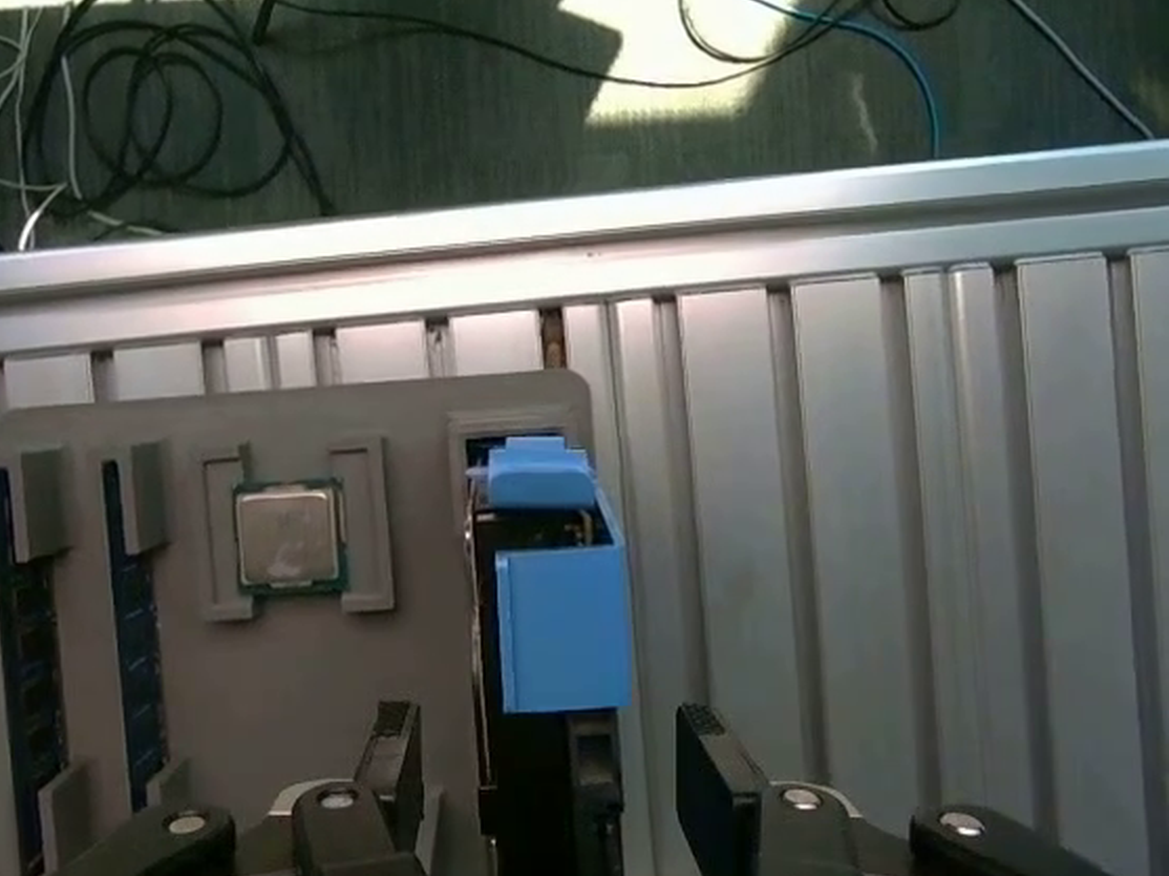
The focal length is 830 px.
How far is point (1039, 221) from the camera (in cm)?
28.6
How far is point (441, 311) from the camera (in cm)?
29.2
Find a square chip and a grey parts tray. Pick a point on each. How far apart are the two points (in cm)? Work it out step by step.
Square chip: at (290, 528), depth ≈ 27.2 cm
Grey parts tray: at (271, 687), depth ≈ 28.7 cm
Offset in the image plane ≈ 5.8 cm
Depth offset = 28.7 - 27.2 = 1.5 cm
Straight-line distance = sqrt(offset in the image plane^2 + depth offset^2) = sqrt(5.8^2 + 1.5^2) = 6.0 cm
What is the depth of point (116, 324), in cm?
29.3
